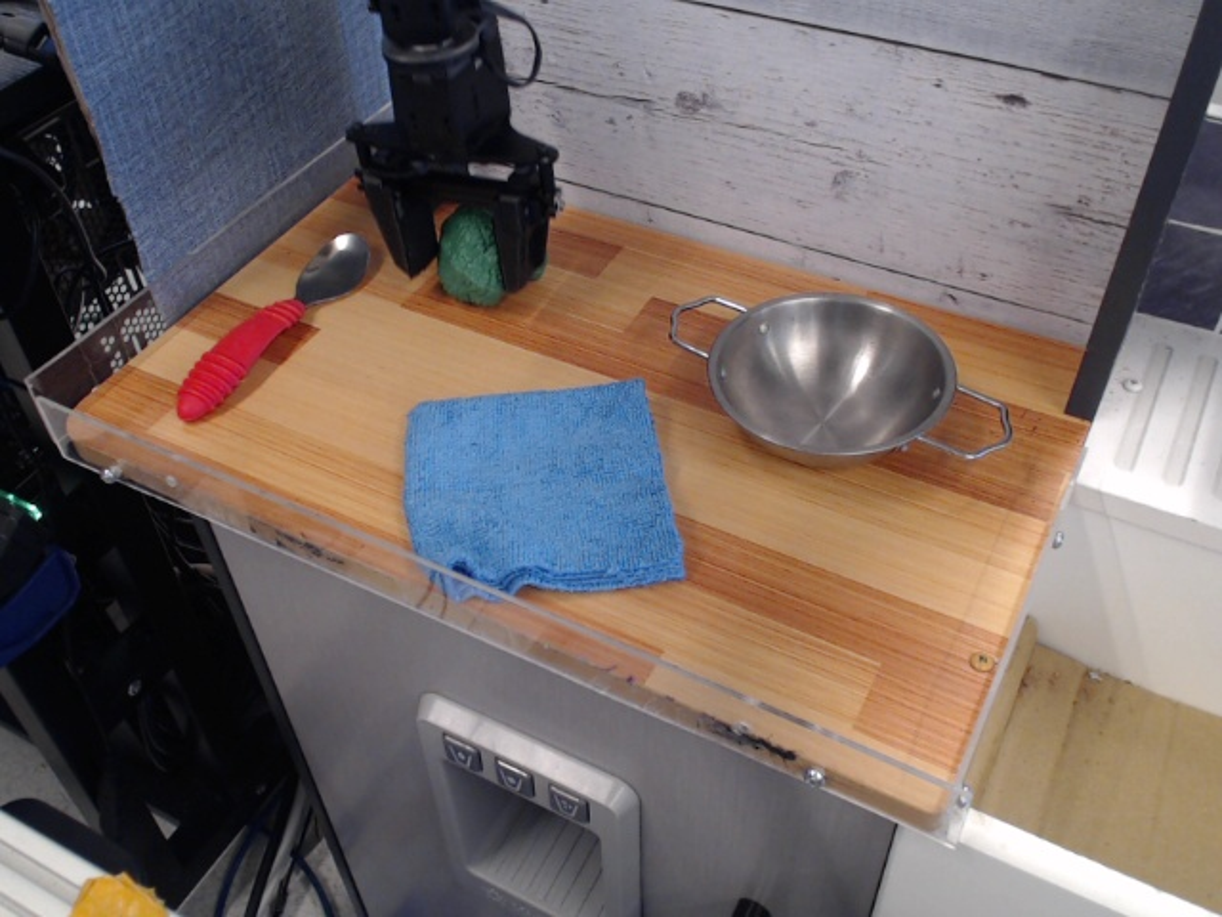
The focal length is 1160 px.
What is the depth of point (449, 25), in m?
0.456
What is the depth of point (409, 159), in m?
0.530
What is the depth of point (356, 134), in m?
0.514
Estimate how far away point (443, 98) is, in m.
0.473
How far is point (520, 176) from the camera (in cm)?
49.5
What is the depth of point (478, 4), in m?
0.464
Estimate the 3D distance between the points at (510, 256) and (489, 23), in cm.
9.7
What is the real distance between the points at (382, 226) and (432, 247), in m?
0.033
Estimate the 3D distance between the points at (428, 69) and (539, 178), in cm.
6.3
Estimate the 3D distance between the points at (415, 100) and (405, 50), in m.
0.022
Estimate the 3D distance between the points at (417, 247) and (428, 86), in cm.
9.1
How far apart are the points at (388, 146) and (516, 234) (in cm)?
6.8
